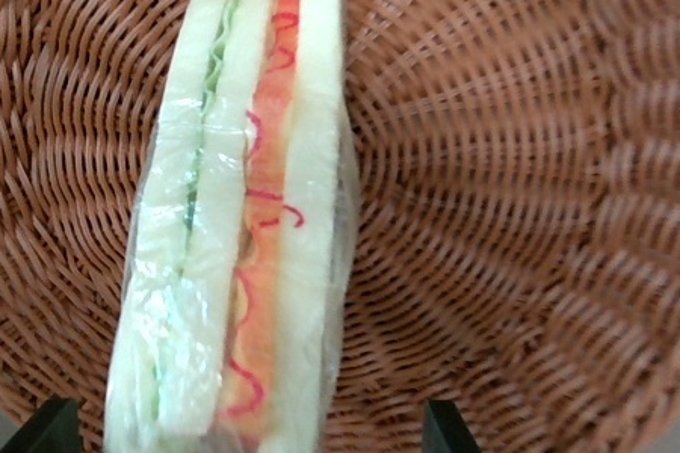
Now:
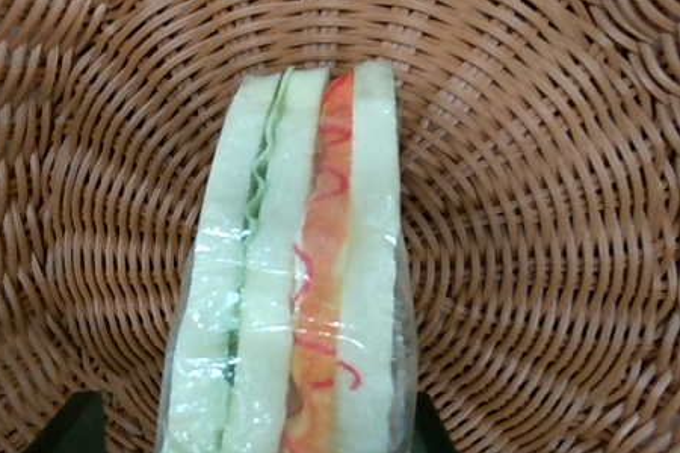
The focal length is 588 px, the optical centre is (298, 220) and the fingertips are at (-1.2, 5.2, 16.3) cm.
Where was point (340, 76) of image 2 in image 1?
out of view
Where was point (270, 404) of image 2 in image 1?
[224, 239]
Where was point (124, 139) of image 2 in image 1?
[98, 43]
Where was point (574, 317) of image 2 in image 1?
[515, 201]
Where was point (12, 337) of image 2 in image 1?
[1, 235]
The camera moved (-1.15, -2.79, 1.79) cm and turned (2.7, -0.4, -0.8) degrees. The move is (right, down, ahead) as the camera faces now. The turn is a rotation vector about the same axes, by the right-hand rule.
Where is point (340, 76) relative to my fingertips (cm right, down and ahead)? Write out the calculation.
Match in image 1: out of view, so can't triangulate
Depth: about 16.5 cm
Right of the camera = (x - centre x) * depth / focal length = (340 - 298) * 16.5 / 588 = 1.2 cm
Down from the camera = (y - centre y) * depth / focal length = (76 - 220) * 16.5 / 588 = -4.0 cm
From the fingertips = (right, down, depth) - fingertips = (1.2, -4.0, 16.5) - (-1.2, 5.2, 16.3) = (2.4, -9.2, 0.2) cm
Would closing now pinch that exact spot? no
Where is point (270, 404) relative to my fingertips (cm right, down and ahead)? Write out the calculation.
Match in image 1: (224, 239)
Lens distortion: small
With the camera's turn undone = (224, 239) rotated by (-2.7, 0.4, 0.8) degrees = (228, 266)
Parallax in y = 266 - 404 = -138 px
Pixels from centre = 266 - 220 = 46 px
Depth = (focal length * move down - pixels from centre * move ahead) / parallax = (588 * (-2.79) - 46 * 1.79) / (-138) = (-1640.52 - 82.34) / (-138) = -1722.86 / (-138) = 12.5 cm
Right of the camera = (x - centre x) * depth / focal length = (270 - 298) * 12.5 / 588 = -0.6 cm
Down from the camera = (y - centre y) * depth / focal length = (404 - 220) * 12.5 / 588 = 3.9 cm
From the fingertips = (right, down, depth) - fingertips = (-0.6, 3.9, 12.5) - (-1.2, 5.2, 16.3) = (0.6, -1.3, -3.8) cm
Would closing now pinch that exact spot? no
